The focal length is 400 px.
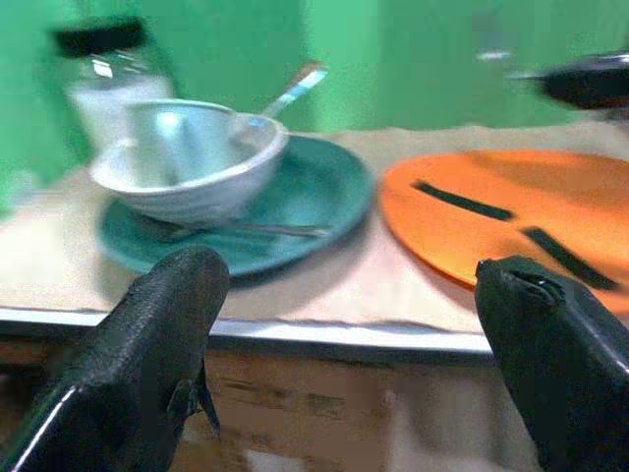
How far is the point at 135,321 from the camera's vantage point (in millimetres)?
64

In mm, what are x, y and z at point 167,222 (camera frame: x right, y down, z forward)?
(-117, -11, 309)

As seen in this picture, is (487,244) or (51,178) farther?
(51,178)

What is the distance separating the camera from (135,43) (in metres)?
0.405

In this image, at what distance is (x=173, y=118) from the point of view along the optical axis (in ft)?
0.905

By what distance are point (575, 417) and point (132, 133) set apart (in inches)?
12.03

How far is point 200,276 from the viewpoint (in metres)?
0.085

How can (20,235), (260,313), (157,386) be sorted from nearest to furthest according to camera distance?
(157,386)
(260,313)
(20,235)

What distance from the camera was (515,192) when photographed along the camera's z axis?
337 mm

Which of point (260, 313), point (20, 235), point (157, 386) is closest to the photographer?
point (157, 386)

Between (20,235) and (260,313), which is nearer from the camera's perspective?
(260,313)

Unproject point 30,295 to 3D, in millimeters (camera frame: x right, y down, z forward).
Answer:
(-218, 45, 300)

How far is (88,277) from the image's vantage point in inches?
12.03

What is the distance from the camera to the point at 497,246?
284 millimetres

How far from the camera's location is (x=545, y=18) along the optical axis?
39.0 cm

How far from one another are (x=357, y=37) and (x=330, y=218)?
0.782 ft

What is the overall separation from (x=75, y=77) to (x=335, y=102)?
11.07 inches

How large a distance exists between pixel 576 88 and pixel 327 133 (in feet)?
1.070

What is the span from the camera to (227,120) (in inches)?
12.11

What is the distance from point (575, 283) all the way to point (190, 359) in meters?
0.075

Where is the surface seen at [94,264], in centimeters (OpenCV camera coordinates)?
(-17.8, 2.2, 31.7)

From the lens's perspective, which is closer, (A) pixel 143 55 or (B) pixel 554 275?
(B) pixel 554 275

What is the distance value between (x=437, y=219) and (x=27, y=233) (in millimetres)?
371
